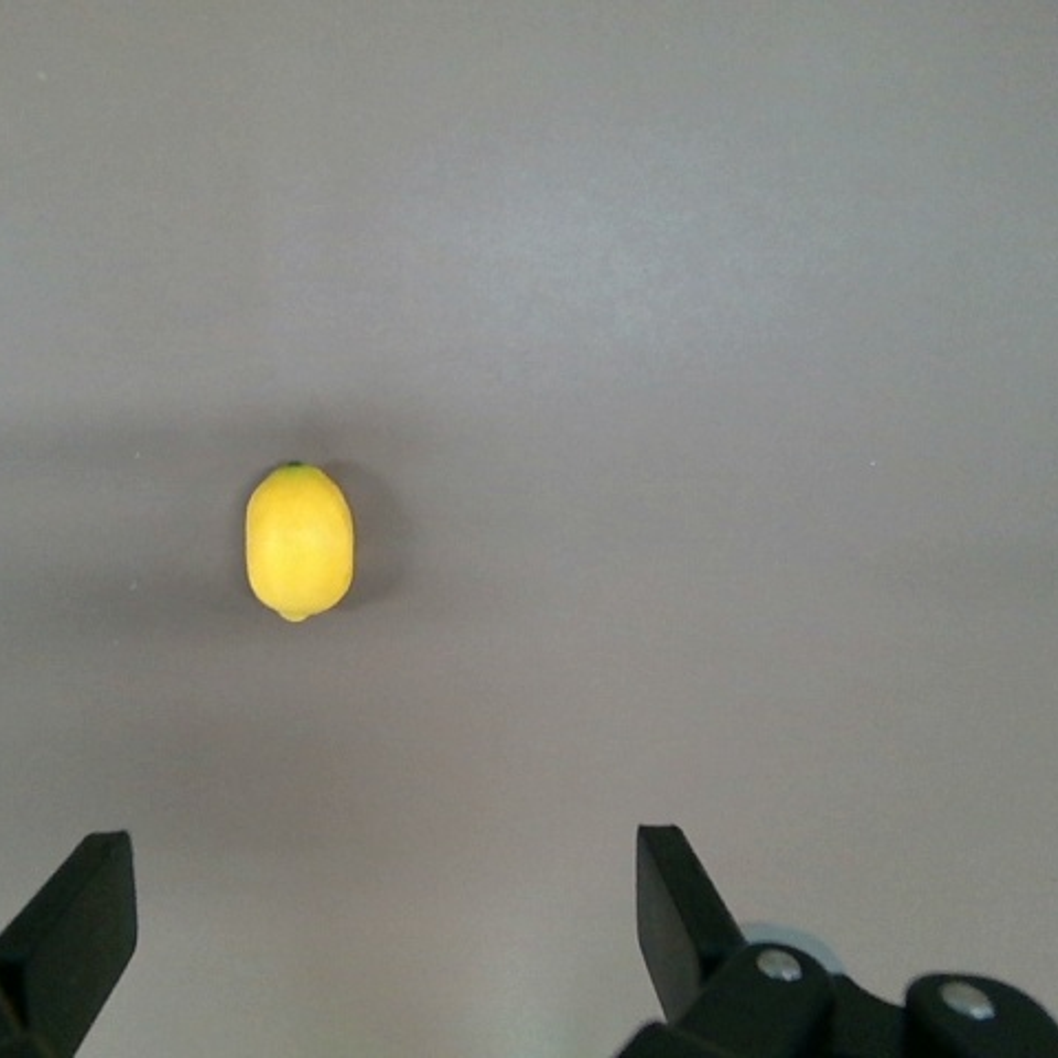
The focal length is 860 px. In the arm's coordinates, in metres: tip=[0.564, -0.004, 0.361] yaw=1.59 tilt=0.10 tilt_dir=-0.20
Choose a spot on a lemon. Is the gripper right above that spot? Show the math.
Lemon: pixel (296, 512)
Where the gripper would land: (430, 505)
Offset right in the picture ≈ -0.071 m
Offset up in the picture ≈ 0.007 m
Picture right, in the arm's axes = (cos(yaw), sin(yaw)) = (cos(1.59), sin(1.59)) = (-0.019, 1.000)
Picture up, in the arm's axes = (-sin(yaw), cos(yaw)) = (-1.000, -0.019)
Move = offset right × picture right + offset up × picture up = -0.071 × (-0.019, 1.000) + 0.007 × (-1.000, -0.019) = (-0.006, -0.071) m
Goal = tip + move = (0.564, -0.004) + (-0.006, -0.071) = (0.558, -0.075) m
Length of the move = √((-0.006)² + (-0.071)²) = 0.071 m
Lined up (within 0.02 m)? 0.071 ≥ 0.02, so no
